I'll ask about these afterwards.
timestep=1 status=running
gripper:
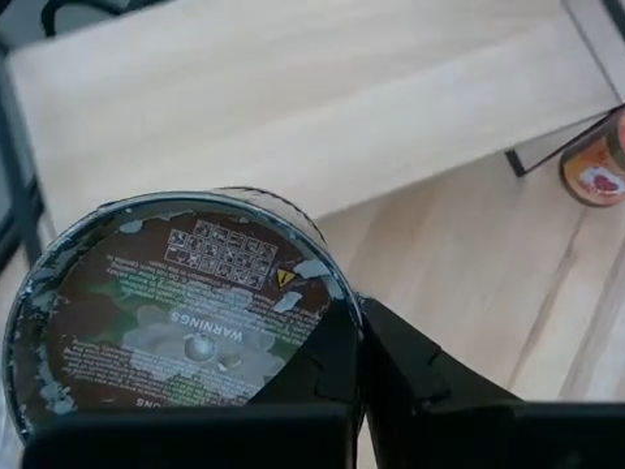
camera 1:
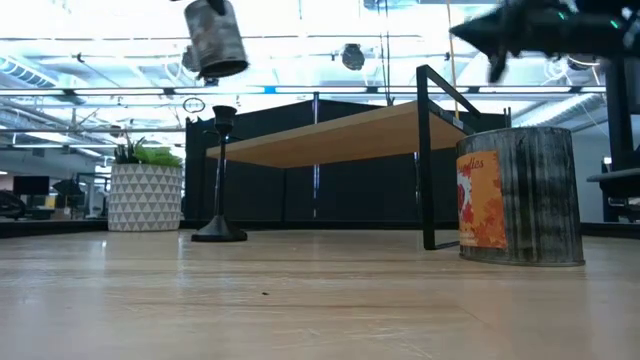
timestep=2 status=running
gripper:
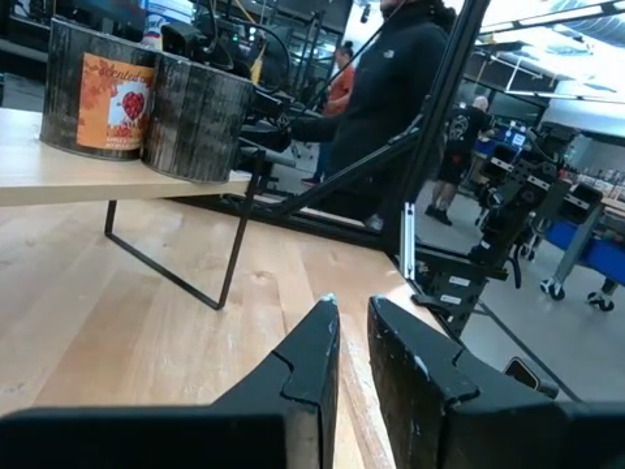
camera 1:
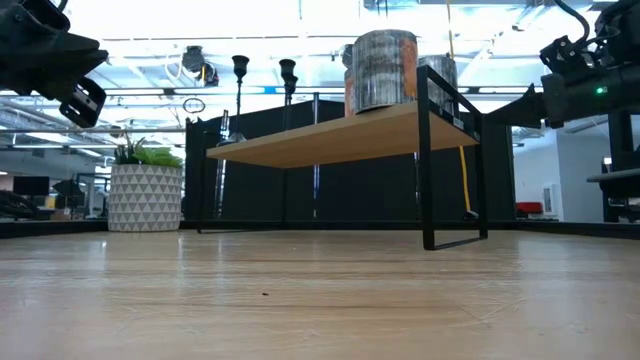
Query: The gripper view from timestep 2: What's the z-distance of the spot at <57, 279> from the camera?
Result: About 41.3 centimetres
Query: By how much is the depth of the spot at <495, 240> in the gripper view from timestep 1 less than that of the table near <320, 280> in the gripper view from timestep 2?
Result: 17.9 centimetres
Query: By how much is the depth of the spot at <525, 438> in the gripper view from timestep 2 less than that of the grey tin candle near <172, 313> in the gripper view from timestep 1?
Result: 7.2 centimetres
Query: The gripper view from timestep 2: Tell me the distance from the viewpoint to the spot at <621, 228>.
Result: About 404.2 centimetres
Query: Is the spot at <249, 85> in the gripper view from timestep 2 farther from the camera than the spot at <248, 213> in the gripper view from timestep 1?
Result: Yes
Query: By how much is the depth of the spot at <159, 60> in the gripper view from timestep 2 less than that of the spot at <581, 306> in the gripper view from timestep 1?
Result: 8.8 centimetres
